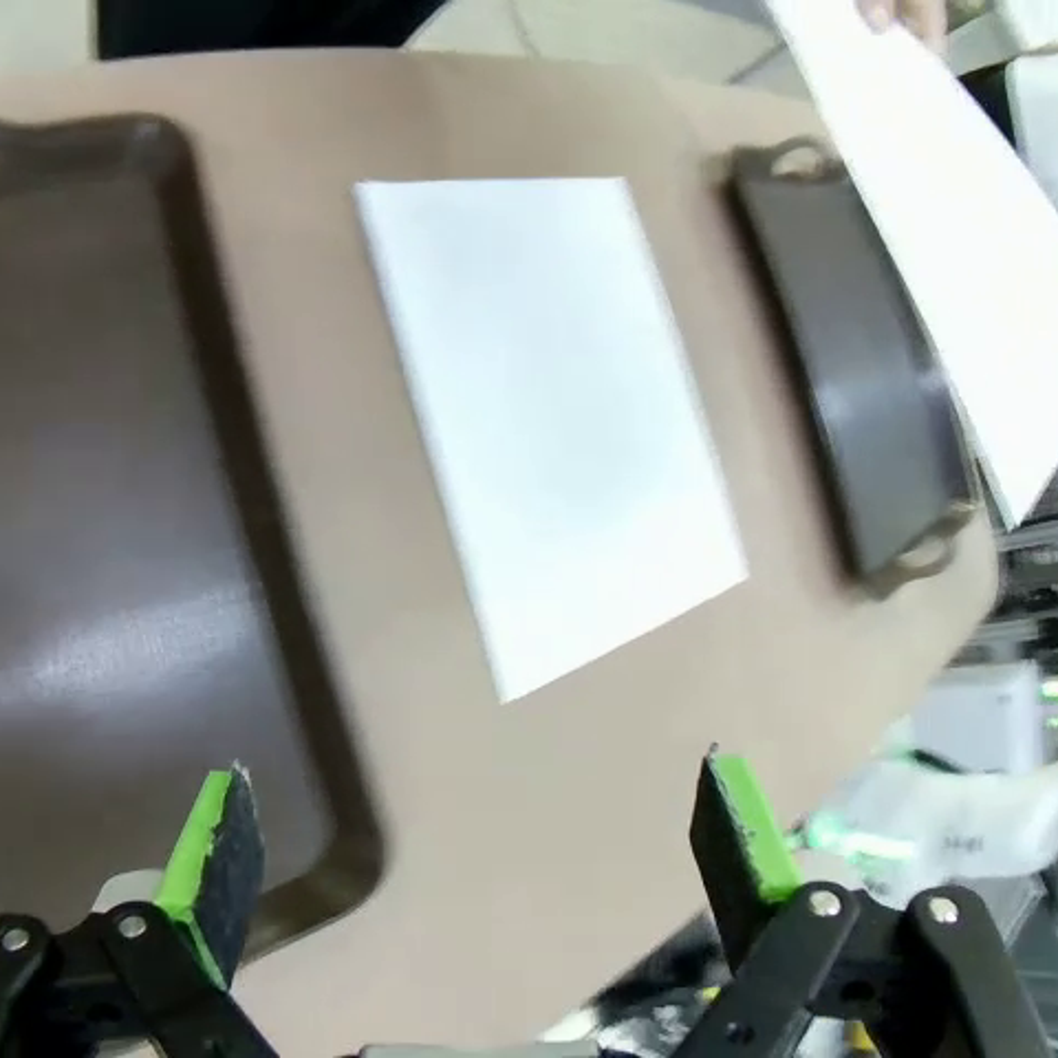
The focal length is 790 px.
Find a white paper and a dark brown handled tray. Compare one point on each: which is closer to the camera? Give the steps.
White paper: pixel (552, 386), depth ≈ 46.2 cm
Dark brown handled tray: pixel (27, 600), depth ≈ 29.8 cm
Compare the depths: 29.8 < 46.2
Closer: dark brown handled tray
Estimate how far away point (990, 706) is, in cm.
176.6
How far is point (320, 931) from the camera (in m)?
0.35
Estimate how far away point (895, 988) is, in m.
0.09
